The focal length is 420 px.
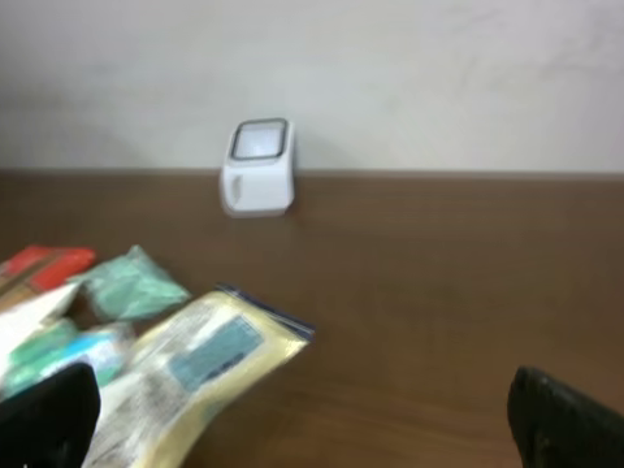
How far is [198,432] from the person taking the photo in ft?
0.839

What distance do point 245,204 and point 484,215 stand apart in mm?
294

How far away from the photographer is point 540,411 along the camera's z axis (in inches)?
3.31

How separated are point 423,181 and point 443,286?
0.228m

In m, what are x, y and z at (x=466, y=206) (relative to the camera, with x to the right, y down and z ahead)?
(0.187, -0.034, 0.516)

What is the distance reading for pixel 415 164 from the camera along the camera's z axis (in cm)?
61.1

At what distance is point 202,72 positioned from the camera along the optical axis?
0.621m

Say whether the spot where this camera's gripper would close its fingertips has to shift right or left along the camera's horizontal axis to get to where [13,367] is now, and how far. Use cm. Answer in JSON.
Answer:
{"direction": "left", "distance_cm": 23.2}

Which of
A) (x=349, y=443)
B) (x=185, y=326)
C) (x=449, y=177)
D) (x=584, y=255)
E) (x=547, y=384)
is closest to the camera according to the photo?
(x=547, y=384)

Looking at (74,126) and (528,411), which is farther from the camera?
(74,126)

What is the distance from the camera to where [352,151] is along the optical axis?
62.7 cm

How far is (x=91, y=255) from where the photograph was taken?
18.26 inches

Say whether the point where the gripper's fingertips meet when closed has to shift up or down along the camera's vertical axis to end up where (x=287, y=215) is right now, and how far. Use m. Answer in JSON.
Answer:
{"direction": "up", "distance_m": 0.059}

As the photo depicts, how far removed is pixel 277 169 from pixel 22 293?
0.991 feet

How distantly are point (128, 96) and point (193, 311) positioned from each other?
0.484m

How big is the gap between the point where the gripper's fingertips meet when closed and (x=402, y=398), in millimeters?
225

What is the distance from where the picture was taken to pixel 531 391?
0.287 feet

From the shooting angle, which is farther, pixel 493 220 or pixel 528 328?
pixel 493 220

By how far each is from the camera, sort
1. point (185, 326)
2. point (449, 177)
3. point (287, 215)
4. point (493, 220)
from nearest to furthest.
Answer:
point (185, 326) < point (493, 220) < point (287, 215) < point (449, 177)

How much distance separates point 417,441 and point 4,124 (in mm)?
894

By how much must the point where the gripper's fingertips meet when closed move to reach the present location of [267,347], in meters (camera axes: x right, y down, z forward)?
(-0.027, 0.040, 0.183)

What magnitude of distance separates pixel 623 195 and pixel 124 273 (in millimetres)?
563

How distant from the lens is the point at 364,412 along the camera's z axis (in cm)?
28.9

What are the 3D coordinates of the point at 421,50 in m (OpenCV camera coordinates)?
(0.137, -0.230, 0.528)

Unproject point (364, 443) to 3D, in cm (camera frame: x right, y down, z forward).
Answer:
(3.4, 13.4, 27.0)

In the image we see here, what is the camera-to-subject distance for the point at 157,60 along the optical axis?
0.629 m

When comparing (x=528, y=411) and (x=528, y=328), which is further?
(x=528, y=328)
